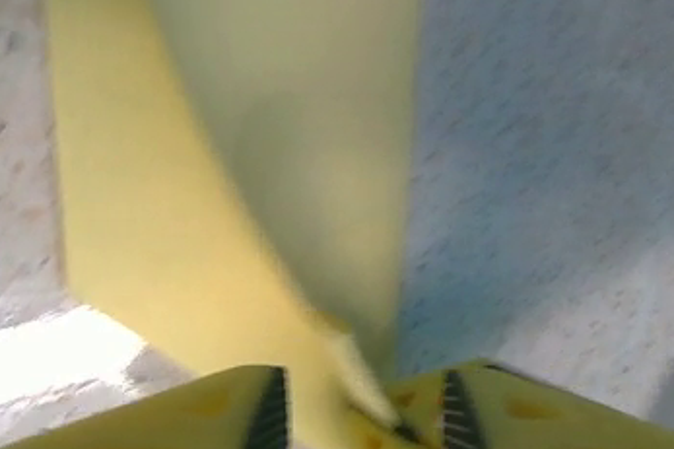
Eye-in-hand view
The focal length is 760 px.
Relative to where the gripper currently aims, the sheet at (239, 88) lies 2.9 cm left and 0.3 cm up.
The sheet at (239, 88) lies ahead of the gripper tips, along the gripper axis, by 8.6 cm.
